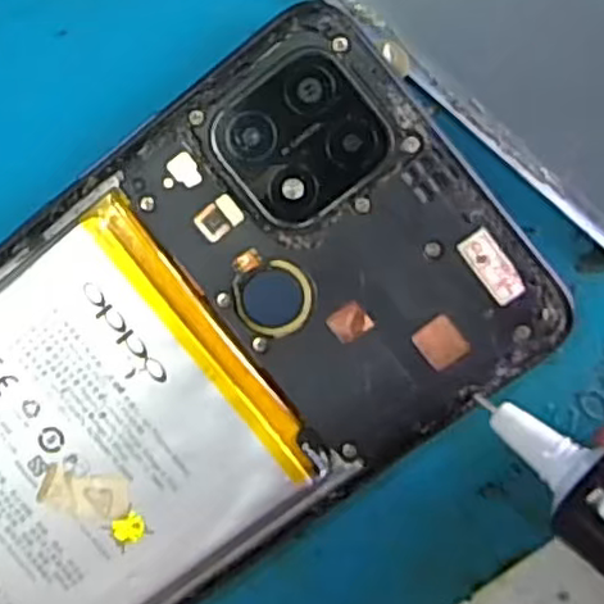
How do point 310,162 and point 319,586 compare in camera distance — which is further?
point 319,586

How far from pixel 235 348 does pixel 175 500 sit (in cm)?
3.0

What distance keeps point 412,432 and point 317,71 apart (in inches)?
2.55

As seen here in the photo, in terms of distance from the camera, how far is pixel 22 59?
135mm

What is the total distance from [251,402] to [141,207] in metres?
0.040

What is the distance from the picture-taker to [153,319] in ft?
0.460

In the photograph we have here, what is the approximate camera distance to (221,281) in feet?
0.457

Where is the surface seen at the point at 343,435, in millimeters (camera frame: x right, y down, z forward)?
(7, 23, 146)

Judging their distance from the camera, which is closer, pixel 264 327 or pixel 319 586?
pixel 264 327

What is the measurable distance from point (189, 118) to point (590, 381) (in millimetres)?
85

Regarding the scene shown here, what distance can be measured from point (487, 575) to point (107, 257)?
9.1 centimetres

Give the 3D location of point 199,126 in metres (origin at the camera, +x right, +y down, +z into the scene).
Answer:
(-0.018, -0.030, 0.132)

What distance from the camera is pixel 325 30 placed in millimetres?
128

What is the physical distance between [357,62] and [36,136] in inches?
2.36

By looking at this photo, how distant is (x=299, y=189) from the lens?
5.26 inches

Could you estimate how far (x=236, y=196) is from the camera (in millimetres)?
135

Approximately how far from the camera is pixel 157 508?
5.85 inches

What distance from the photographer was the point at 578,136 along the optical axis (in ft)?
0.460

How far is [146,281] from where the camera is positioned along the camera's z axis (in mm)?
138

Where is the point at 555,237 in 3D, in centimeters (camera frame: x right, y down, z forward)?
(4.4, -1.2, 14.5)
